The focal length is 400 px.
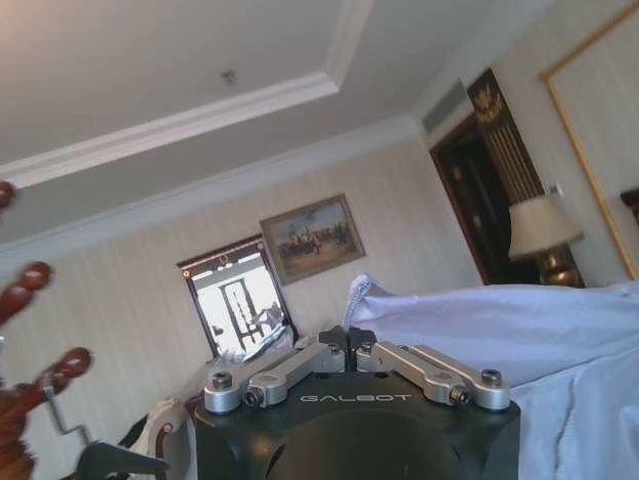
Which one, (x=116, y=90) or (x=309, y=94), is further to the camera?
(x=309, y=94)

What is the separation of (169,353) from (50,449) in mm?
1109

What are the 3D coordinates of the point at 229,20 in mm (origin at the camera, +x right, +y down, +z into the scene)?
(-426, -1036, 1912)

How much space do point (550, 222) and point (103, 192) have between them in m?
3.018

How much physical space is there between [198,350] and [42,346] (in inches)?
47.83

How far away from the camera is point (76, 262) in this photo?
332.0 cm

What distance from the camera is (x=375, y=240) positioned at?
3.742 m

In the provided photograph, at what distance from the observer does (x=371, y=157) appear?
12.638 ft

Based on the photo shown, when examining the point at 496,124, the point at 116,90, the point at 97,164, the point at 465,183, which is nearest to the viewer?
the point at 116,90

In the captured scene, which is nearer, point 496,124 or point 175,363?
point 496,124

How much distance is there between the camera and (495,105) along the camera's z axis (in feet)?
9.265

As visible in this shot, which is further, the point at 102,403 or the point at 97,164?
the point at 102,403

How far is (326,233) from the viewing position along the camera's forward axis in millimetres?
3669

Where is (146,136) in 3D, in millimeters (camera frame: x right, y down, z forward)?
(-1084, -648, 2535)

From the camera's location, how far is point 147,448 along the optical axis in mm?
2490

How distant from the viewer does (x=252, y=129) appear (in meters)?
2.874

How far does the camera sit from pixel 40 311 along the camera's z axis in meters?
3.225

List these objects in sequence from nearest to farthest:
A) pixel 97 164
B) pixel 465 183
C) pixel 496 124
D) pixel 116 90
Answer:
pixel 116 90, pixel 97 164, pixel 496 124, pixel 465 183

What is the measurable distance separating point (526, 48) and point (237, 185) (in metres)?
2.407

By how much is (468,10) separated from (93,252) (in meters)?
3.294

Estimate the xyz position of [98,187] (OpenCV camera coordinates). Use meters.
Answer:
(-1.541, -0.364, 2.813)

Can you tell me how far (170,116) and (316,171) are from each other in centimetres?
152.5

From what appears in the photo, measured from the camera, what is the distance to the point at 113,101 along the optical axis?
215.9 centimetres
